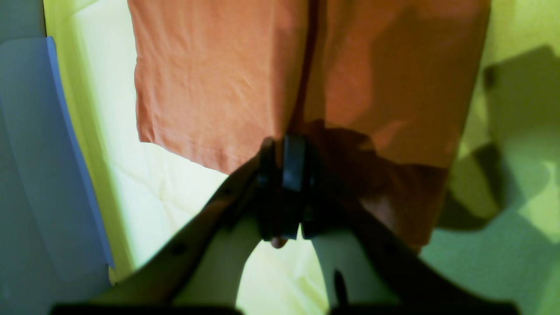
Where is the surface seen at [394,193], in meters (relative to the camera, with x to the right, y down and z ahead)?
(0.049, 0.015, 0.107)

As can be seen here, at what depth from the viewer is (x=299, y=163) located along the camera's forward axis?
0.091 m

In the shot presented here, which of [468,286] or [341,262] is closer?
[341,262]

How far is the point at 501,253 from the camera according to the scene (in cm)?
9.8

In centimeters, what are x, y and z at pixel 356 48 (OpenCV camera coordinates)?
(3.1, -4.8, 10.1)

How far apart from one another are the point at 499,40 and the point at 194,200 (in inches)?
9.90

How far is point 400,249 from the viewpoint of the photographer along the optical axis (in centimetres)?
6.1

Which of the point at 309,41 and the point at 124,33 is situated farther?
the point at 124,33

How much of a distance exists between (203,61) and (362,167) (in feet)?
0.449

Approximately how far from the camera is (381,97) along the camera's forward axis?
0.101 meters

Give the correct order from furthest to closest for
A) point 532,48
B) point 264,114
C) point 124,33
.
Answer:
1. point 124,33
2. point 264,114
3. point 532,48

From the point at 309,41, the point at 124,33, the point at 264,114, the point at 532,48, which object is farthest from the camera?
the point at 124,33

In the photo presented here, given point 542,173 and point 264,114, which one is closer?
point 542,173

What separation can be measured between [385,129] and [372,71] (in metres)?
0.025

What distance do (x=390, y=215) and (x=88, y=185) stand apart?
24.29 inches

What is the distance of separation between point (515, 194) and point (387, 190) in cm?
4.5

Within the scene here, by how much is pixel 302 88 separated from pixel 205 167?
0.425ft

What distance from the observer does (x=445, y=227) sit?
0.353 feet

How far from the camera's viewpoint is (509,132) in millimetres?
85

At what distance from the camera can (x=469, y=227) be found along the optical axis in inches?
4.02

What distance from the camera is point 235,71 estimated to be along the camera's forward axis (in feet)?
0.520

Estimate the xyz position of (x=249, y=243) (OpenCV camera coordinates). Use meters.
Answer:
(-0.014, 0.032, 0.093)

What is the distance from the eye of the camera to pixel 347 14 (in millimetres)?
102
